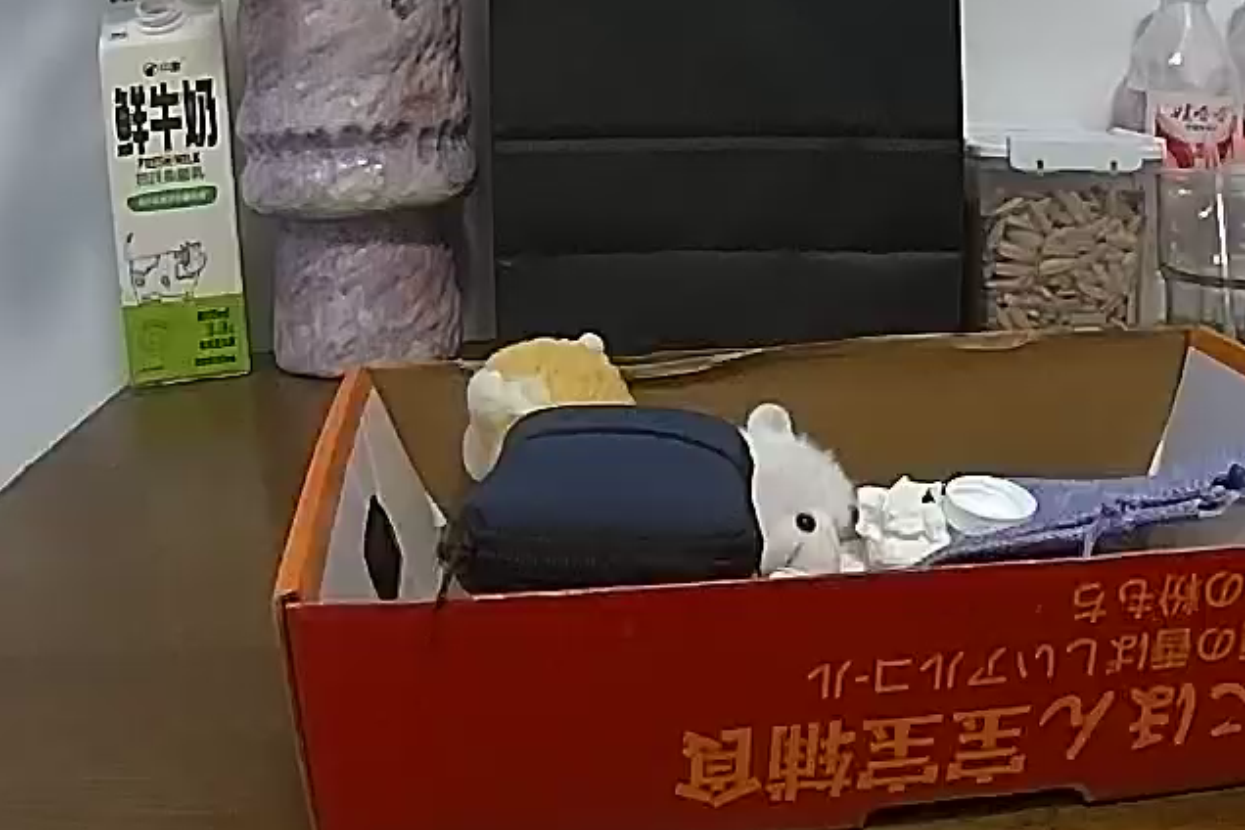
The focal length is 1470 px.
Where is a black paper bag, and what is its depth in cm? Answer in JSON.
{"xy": [725, 67], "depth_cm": 75.1}
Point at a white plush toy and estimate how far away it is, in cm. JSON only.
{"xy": [803, 498], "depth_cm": 48.1}
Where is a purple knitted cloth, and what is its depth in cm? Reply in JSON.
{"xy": [1155, 498], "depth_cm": 37.0}
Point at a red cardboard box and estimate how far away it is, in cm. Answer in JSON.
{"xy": [881, 703], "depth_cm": 34.2}
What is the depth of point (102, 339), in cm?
90.9
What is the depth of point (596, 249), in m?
0.782
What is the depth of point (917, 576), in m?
0.329
